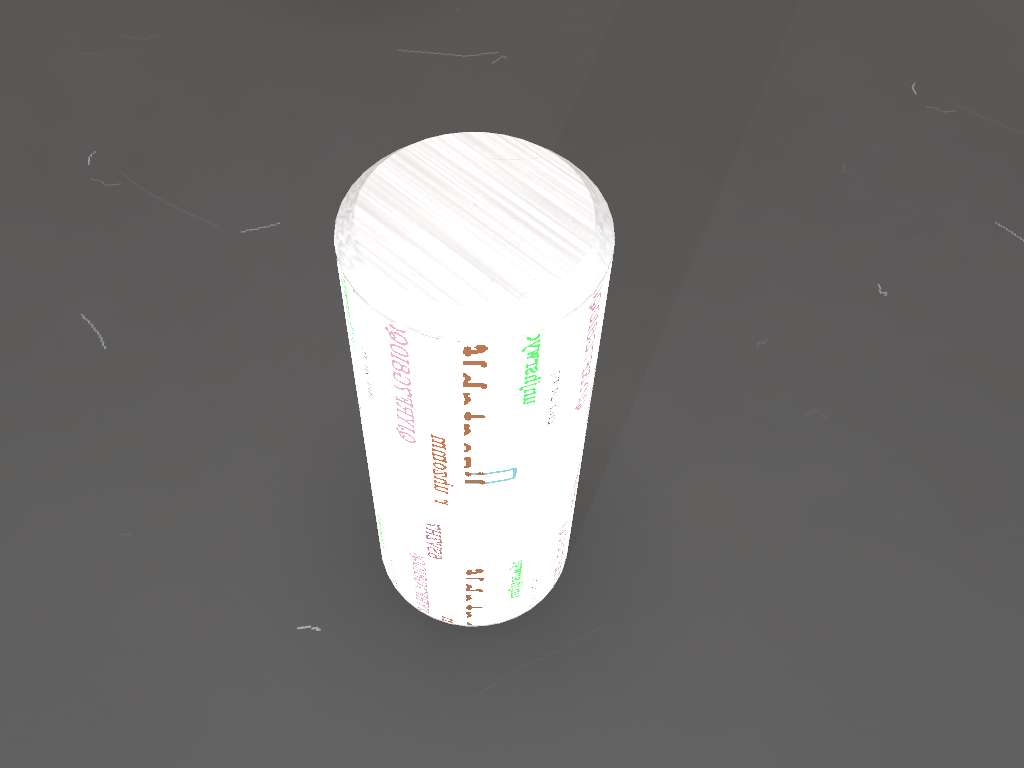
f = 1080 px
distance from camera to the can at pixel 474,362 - 19.5cm.
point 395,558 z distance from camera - 27.9cm.
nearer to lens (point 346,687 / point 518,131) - Point 346,687.
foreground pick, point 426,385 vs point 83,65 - Point 426,385.
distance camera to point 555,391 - 21.2cm.
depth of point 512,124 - 41.5cm.
